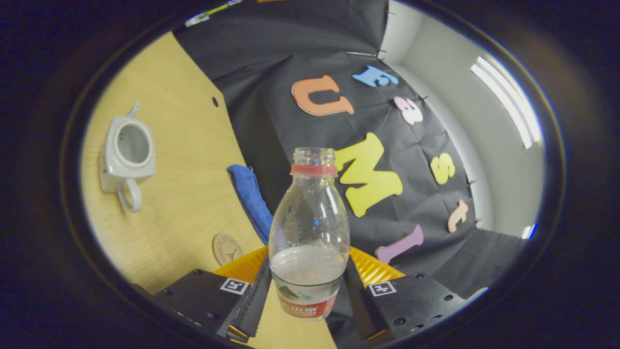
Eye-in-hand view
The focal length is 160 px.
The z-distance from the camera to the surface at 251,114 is 71.4 centimeters.
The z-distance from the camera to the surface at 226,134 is 58.3 centimeters.
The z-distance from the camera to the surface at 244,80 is 73.1 centimeters.
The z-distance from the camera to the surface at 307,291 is 9.1 centimeters.
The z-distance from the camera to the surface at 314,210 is 10.2 centimeters.
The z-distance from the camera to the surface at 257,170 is 69.8 centimeters.
